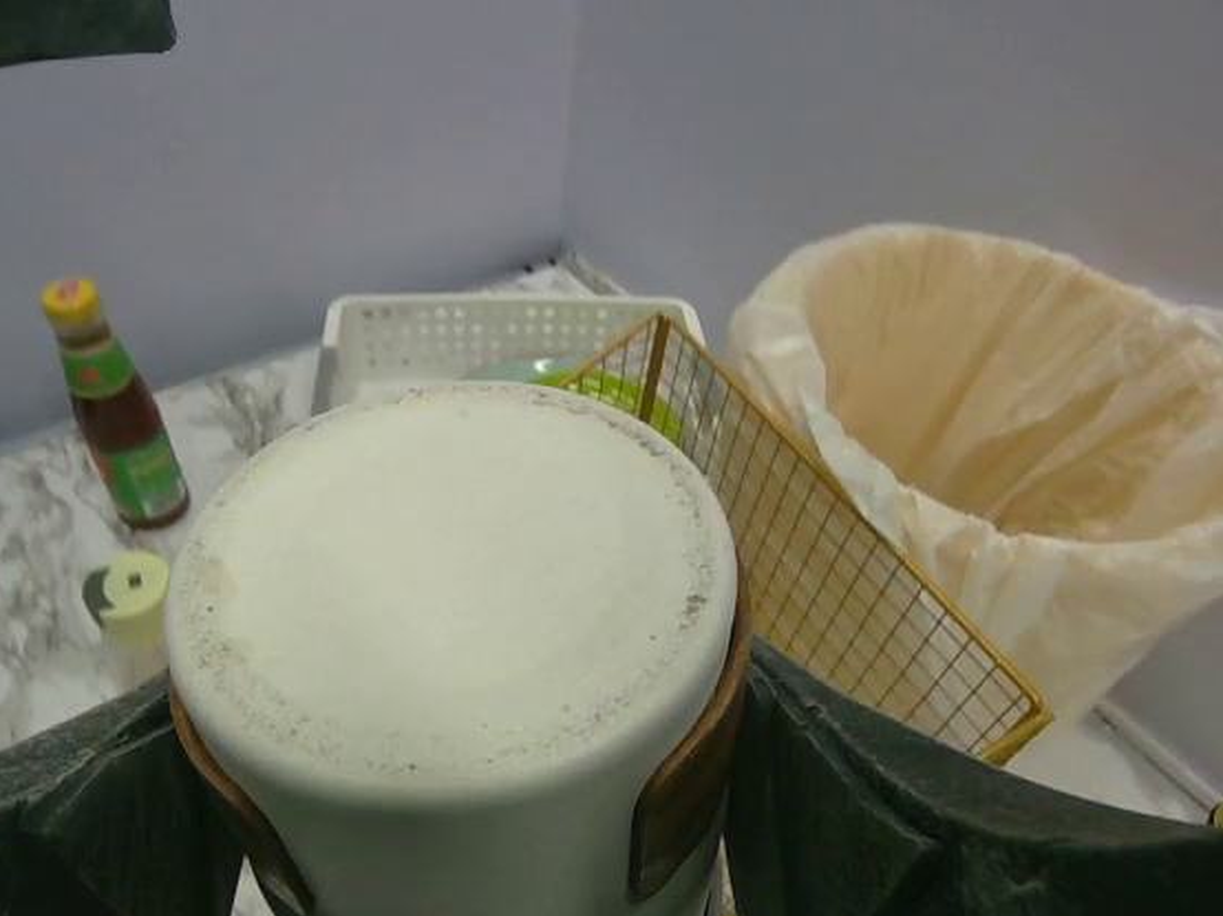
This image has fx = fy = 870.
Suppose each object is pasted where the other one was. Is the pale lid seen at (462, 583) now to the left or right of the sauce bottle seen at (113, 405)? Left.
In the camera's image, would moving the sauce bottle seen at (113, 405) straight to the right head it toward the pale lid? Yes.
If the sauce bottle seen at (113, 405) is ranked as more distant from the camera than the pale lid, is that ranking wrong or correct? Correct.
